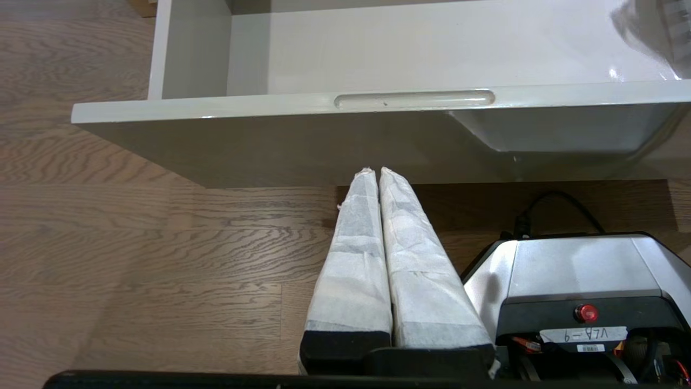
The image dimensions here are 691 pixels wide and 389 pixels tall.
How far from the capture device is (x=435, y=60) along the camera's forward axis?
19.75 inches

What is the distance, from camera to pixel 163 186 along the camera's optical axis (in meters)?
0.89

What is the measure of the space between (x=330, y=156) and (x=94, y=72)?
3.230ft

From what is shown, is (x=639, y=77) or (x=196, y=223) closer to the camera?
(x=639, y=77)

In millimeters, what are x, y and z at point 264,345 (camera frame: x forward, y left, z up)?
(802, 183, -336)

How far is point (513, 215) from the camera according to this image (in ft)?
2.71

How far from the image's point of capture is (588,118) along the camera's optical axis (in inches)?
11.12

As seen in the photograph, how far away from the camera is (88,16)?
1024mm

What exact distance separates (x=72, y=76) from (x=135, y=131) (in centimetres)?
95.1

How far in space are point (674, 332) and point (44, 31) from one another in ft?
5.39

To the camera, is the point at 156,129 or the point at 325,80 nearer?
the point at 156,129

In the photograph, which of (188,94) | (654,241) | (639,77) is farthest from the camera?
(654,241)

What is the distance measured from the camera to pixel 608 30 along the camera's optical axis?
492 millimetres

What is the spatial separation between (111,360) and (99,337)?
6.2 centimetres

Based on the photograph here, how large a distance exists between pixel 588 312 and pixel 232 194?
0.77 metres

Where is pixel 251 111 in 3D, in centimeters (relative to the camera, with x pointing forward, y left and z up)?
(27.6, 7.3, 6.9)

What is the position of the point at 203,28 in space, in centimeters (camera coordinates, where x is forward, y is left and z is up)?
(43.9, 17.7, 21.5)

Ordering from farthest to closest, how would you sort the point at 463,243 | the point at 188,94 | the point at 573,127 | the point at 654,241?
the point at 463,243 → the point at 654,241 → the point at 188,94 → the point at 573,127

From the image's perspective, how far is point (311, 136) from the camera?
0.31m

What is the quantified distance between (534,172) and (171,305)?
81.5 cm

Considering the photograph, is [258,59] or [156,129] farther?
[258,59]

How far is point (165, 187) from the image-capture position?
893 millimetres

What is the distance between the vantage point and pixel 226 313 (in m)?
0.82
